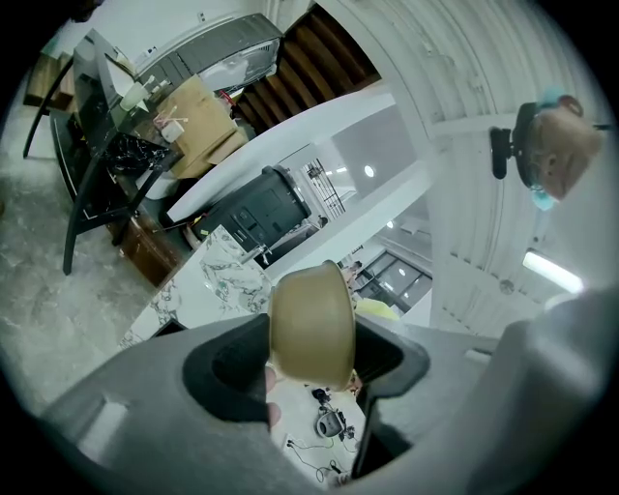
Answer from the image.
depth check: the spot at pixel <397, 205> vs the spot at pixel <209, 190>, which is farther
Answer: the spot at pixel <397, 205>
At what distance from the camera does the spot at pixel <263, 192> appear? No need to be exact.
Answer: 1.09 m
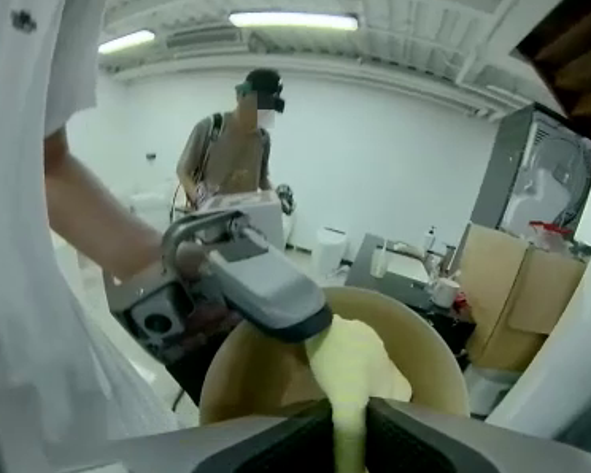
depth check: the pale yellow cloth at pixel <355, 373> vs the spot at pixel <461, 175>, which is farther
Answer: the spot at pixel <461, 175>
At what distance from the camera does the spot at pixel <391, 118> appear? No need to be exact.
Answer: 2.90 m
